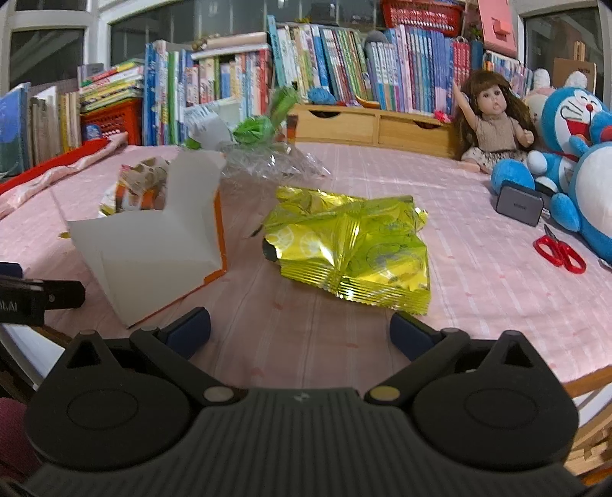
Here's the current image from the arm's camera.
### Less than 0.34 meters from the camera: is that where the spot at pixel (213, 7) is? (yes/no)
No.

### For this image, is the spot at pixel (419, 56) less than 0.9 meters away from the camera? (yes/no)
Yes.

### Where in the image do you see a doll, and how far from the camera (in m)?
(493, 122), 0.456 meters

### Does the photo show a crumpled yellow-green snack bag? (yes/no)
Yes.

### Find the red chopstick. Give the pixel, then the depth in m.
This photo doesn't show any red chopstick.

